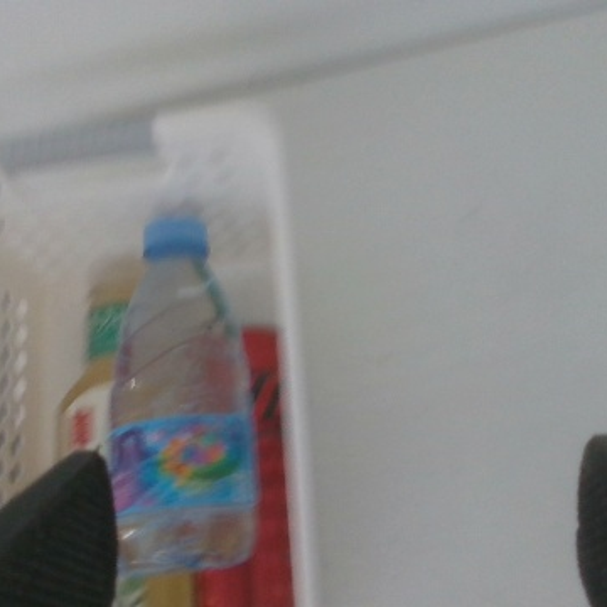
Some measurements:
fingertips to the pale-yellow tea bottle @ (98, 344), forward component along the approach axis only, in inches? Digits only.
11.1

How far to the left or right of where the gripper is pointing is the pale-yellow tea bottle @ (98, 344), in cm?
12.5 to the left

